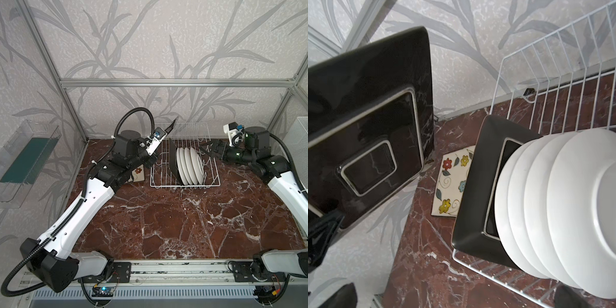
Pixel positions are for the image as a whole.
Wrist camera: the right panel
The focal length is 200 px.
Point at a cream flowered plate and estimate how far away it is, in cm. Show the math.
Position in the image: (452, 181)
Opposite edges: (442, 216), (459, 149)
Apparent size = √((459 − 442)² + (216 − 149)²) = 69 px
Physical size ≈ 21.0 cm
Distance = focal length × physical size ÷ apparent size = 200 × 21.0 ÷ 69 = 60.9 cm
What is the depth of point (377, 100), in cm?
18.5
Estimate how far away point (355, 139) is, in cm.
19.0
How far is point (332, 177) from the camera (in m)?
0.199
